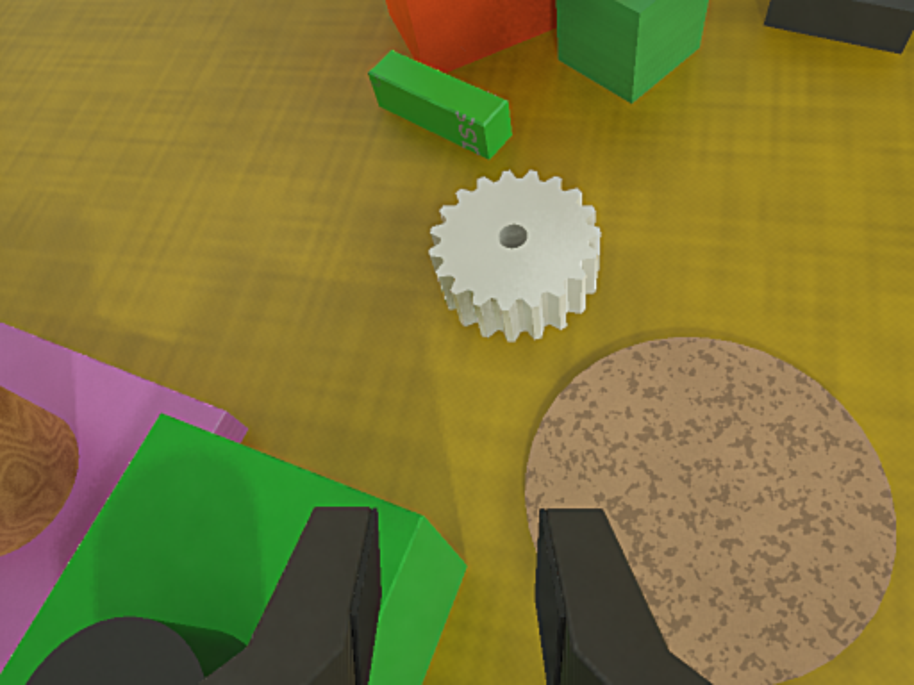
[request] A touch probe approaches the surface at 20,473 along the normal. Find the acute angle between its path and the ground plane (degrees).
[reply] 0 degrees
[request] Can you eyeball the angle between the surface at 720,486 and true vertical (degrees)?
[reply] 90 degrees
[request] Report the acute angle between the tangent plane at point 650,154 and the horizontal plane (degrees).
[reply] 0 degrees
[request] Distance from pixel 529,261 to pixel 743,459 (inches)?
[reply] 3.3 in
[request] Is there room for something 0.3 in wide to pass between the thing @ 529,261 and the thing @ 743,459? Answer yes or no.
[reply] Yes
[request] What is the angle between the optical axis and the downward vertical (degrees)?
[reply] 29 degrees
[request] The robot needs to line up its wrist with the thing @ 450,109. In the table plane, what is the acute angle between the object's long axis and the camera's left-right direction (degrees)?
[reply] 38 degrees
